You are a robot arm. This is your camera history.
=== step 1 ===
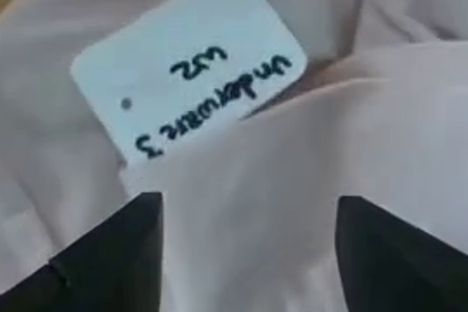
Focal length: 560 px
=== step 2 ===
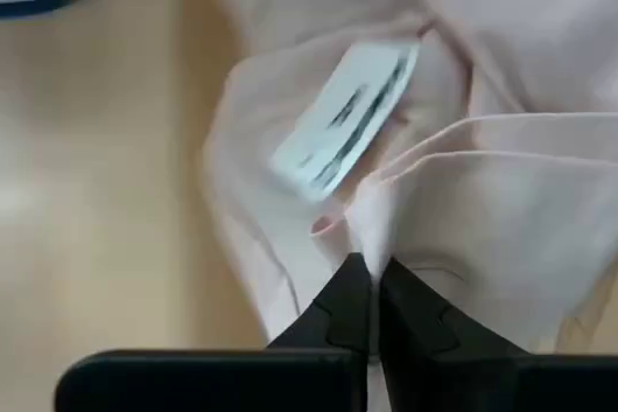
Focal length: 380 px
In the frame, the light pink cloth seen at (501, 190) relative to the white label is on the right.
